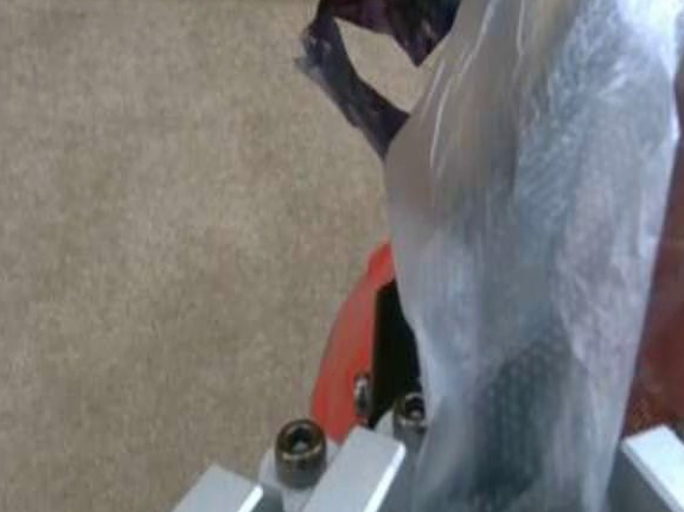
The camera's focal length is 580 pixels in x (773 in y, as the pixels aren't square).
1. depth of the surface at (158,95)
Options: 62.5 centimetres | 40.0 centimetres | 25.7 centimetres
62.5 centimetres
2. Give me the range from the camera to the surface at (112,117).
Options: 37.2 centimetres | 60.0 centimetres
60.0 centimetres
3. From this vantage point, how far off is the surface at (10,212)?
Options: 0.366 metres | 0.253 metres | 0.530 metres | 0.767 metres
0.530 metres
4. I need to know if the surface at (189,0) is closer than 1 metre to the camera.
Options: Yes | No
Yes
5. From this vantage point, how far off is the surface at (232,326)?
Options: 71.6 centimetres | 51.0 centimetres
51.0 centimetres
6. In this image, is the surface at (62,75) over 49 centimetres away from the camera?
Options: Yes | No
Yes
